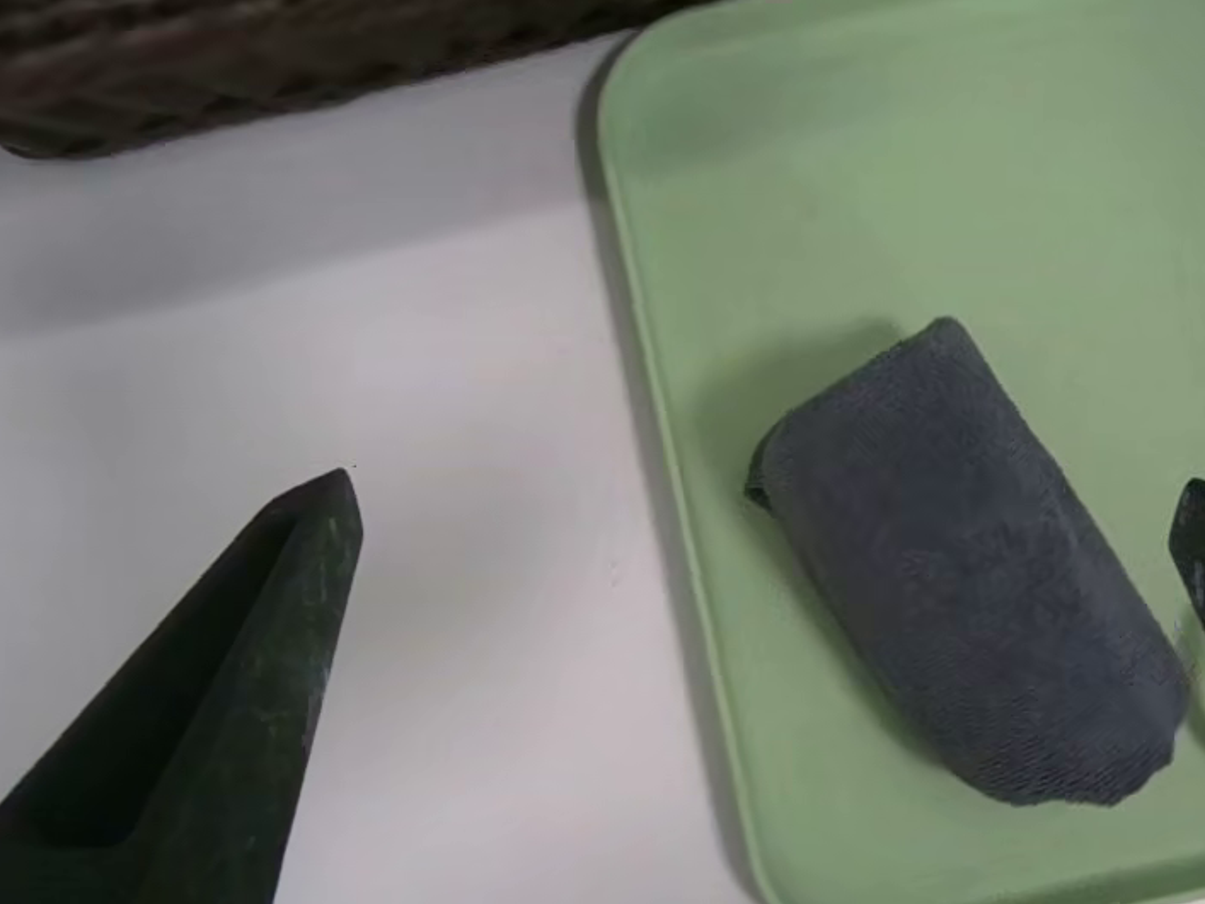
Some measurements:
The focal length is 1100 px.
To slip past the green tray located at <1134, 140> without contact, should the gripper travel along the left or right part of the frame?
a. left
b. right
a
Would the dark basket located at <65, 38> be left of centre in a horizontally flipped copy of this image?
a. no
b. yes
a
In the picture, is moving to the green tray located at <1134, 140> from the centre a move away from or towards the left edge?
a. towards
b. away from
b
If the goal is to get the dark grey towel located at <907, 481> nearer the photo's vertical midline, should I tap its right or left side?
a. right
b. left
a
